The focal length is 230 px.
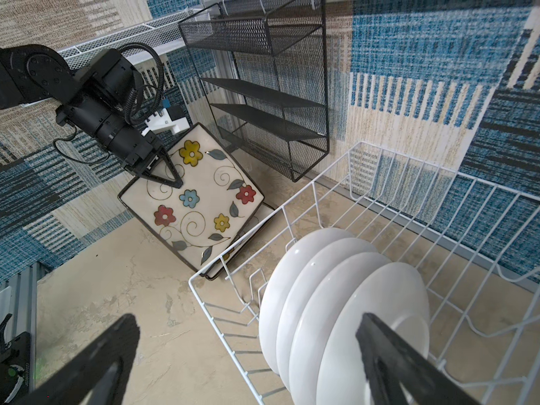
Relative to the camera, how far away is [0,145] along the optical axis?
0.449 metres

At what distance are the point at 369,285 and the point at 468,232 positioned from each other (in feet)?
1.087

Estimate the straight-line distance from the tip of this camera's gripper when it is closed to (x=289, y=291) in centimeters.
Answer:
16.5

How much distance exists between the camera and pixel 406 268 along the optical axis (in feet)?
0.902

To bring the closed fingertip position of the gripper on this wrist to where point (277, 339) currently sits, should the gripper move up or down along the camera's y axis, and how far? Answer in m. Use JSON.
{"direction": "down", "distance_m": 0.089}

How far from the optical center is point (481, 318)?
37.0 cm

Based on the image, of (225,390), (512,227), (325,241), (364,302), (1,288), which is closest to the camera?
(364,302)

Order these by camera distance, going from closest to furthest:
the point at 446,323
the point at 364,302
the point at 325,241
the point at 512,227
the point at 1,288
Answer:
1. the point at 364,302
2. the point at 325,241
3. the point at 446,323
4. the point at 512,227
5. the point at 1,288

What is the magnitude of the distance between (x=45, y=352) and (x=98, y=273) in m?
0.162

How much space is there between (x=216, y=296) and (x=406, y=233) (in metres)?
0.397

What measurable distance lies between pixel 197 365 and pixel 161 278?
195 millimetres

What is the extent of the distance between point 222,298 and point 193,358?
10.3 centimetres

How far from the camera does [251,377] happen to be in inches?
13.83

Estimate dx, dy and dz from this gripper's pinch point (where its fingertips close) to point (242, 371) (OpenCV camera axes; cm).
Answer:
(-2.3, 12.9, 16.4)

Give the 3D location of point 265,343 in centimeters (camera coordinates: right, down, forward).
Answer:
(-0.7, 14.9, 26.1)

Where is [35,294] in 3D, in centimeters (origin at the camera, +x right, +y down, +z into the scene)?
(-57.8, 21.3, 50.9)

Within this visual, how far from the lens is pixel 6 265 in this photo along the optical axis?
0.540 metres

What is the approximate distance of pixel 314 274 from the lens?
0.253m

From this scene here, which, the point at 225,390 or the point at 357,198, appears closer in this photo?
the point at 225,390

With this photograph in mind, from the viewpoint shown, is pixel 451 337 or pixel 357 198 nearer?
pixel 451 337

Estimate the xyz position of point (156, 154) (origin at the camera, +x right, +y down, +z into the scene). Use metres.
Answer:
(-0.198, -0.078, 0.378)

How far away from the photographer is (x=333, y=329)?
0.220 m

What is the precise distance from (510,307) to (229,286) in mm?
446

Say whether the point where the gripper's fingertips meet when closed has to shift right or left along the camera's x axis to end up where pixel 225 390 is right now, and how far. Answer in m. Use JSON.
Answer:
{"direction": "left", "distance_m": 0.059}

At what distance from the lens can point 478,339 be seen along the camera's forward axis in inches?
13.92

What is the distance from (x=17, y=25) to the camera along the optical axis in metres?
0.401

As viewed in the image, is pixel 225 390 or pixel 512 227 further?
pixel 512 227
